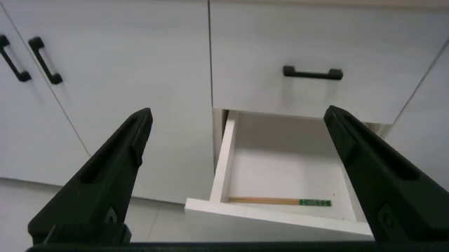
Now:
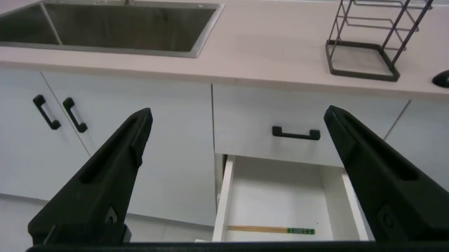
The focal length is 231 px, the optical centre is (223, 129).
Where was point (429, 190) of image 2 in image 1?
on the gripper
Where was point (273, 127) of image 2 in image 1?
[285, 67]
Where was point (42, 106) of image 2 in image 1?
[5, 49]
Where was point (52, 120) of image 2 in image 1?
[20, 71]
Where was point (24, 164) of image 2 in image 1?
out of view
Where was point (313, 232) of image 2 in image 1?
[329, 204]
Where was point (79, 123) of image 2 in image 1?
[52, 73]
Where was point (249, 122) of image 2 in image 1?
[254, 60]
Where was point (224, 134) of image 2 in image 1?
[224, 79]
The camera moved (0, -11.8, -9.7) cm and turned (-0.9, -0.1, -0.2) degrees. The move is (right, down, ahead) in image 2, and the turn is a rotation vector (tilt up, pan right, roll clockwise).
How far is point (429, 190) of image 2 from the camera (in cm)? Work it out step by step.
In image 1: it moves with the camera, so can't triangulate
Estimated depth ≈ 7.4 cm
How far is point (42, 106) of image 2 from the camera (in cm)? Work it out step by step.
In image 1: (5, 49)
Lens distortion: small
Without the rotation = (5, 49) rotated by (0.9, 0.1, 0.2) degrees = (5, 44)
Disparity in y = 44 - 106 = -62 px
Pixels from centre = 44 - 129 = -85 px
Depth = (focal length × move down - pixels from centre × move ahead) / disparity = (231 × (-11.8) - (-85) × (-9.7)) / (-62) = (-2725.8 - 824.5) / (-62) = -3550.3 / (-62) = 57.3 cm
